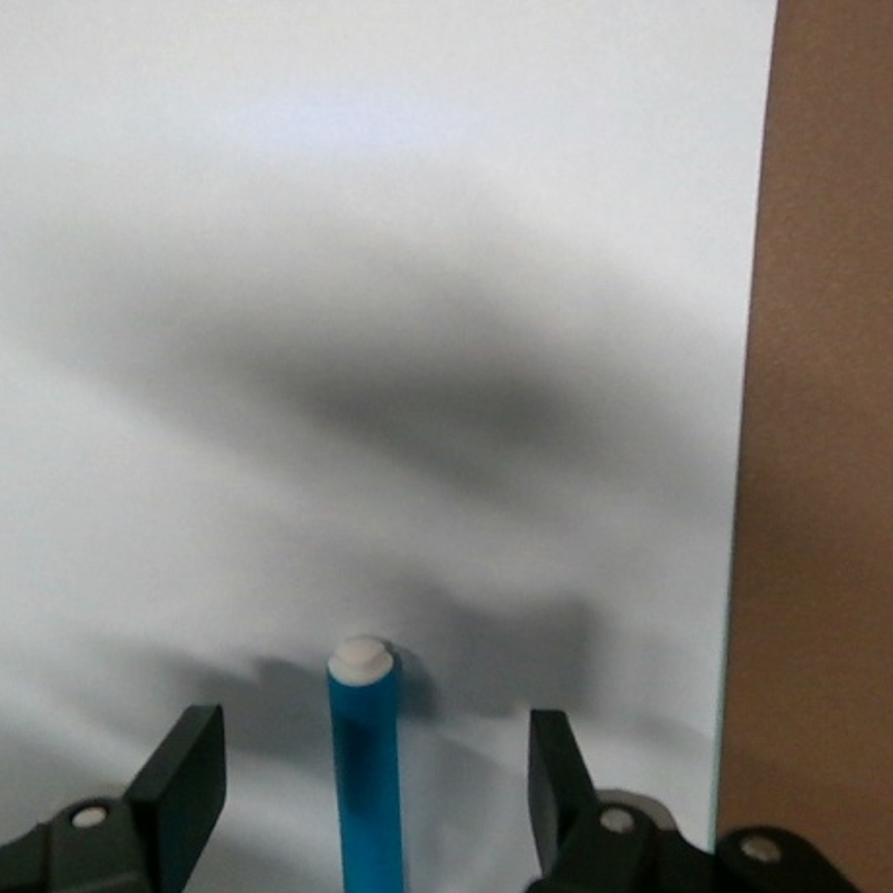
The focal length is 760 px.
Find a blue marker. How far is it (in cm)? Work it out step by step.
Location: (363, 673)
Endpoints: (339, 787), (399, 786)
Apparent span = √((399 - 339)² + (787 - 786)²) = 60 px
Real span ≈ 1.5 cm
Depth = focal length × real span / apparent span = 760 × 1.5 / 60 = 19.0 cm
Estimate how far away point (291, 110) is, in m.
0.155
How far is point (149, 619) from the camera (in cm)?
18.5
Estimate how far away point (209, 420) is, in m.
0.172
